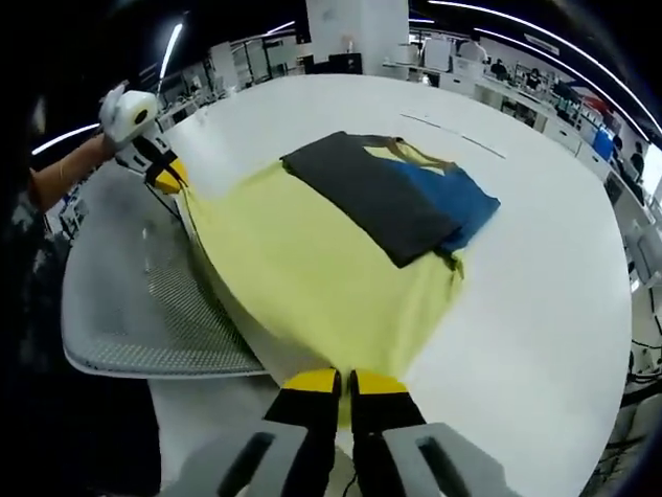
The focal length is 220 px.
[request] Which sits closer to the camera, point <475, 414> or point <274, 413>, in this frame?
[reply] Point <274, 413>
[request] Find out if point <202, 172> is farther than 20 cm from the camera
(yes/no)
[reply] Yes
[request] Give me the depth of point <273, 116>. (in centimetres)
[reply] 57.4 cm
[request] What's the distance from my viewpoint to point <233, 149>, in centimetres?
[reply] 45.6 cm
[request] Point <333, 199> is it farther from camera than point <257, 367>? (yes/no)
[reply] Yes
